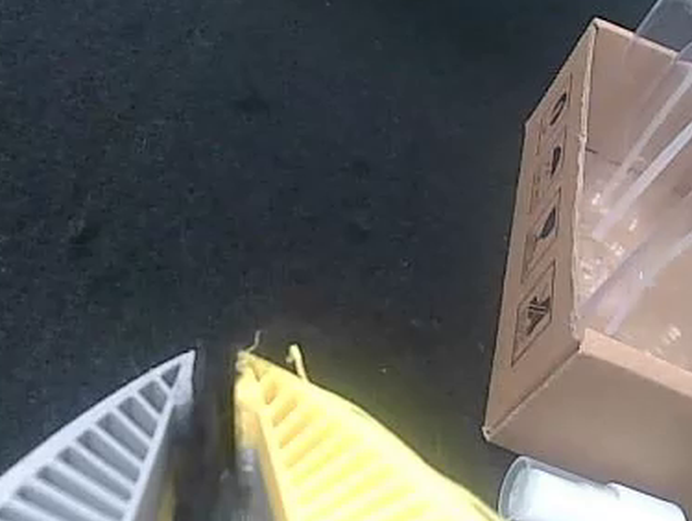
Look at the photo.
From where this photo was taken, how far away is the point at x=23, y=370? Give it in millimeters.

213 mm

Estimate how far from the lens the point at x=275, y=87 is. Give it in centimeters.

31.6 cm

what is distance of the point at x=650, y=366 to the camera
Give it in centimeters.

20.9 cm

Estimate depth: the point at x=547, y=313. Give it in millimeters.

232 mm

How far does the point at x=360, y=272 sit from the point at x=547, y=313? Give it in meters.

0.064 m

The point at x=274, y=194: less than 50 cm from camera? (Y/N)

Y

